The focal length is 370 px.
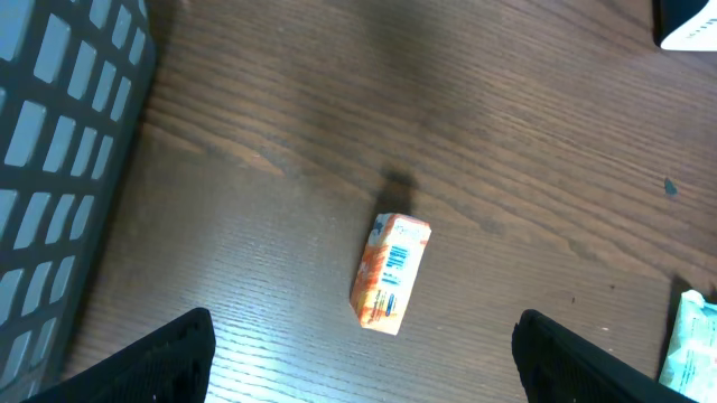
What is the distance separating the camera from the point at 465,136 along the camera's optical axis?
11.66 inches

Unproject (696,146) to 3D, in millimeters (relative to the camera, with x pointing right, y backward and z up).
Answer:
(302, -325, 51)

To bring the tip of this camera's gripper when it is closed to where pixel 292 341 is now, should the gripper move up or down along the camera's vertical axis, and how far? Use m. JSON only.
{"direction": "down", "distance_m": 0.071}

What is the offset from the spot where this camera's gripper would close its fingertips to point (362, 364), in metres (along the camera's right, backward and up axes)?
(0.002, -0.181, -0.090)

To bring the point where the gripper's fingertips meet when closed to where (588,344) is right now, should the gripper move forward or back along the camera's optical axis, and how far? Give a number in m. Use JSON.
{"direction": "back", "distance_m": 0.023}

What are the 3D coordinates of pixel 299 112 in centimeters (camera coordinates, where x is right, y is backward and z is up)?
(-4.7, -27.9, 6.9)

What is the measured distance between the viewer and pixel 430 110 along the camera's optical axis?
293 millimetres

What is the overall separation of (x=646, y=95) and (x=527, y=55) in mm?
118

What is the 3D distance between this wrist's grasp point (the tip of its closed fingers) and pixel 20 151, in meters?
0.153

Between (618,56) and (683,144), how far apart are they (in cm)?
9.9

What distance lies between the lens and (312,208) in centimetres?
27.7

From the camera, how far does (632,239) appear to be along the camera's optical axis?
31.2 centimetres

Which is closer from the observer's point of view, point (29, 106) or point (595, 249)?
point (29, 106)

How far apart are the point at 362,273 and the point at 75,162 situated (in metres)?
0.180

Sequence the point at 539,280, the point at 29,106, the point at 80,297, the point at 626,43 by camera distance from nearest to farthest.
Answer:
1. the point at 29,106
2. the point at 80,297
3. the point at 539,280
4. the point at 626,43

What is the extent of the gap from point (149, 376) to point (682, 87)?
0.441m

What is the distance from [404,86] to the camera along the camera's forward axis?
291 millimetres

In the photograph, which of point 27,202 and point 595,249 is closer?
point 27,202

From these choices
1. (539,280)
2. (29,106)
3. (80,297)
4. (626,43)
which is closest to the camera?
(29,106)

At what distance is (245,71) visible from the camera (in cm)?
27.5

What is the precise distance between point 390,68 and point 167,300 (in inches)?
9.57

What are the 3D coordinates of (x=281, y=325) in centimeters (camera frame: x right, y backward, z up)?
(-5.9, -27.0, -9.2)

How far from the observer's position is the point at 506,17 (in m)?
0.307

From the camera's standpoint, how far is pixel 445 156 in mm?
293

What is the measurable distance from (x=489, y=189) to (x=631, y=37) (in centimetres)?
19.6

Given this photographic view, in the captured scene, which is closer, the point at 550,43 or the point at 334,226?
the point at 334,226

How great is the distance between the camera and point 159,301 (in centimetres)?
26.0
